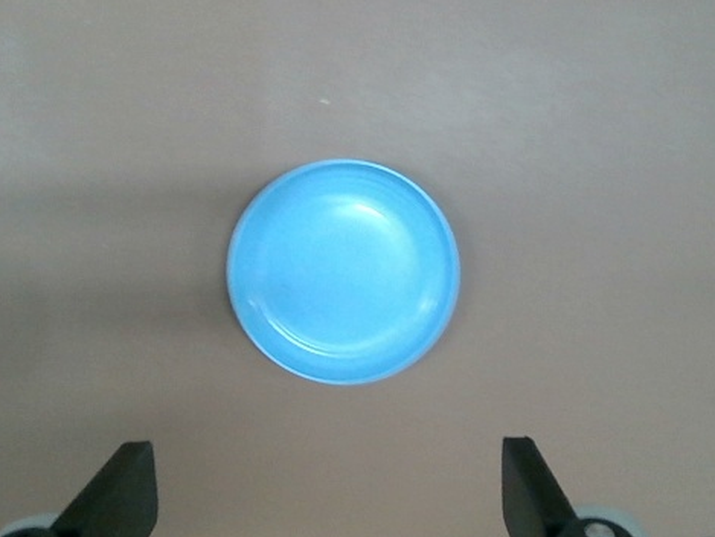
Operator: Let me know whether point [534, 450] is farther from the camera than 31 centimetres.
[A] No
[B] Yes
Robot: [A]
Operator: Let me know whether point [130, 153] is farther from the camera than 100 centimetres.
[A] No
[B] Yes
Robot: [A]
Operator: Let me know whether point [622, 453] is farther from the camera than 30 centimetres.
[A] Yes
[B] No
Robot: [A]
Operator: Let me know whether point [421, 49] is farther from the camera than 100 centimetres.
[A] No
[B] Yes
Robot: [A]
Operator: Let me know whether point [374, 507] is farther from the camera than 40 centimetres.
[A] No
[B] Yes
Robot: [B]
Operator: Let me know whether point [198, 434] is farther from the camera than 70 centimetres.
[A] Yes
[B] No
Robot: [B]
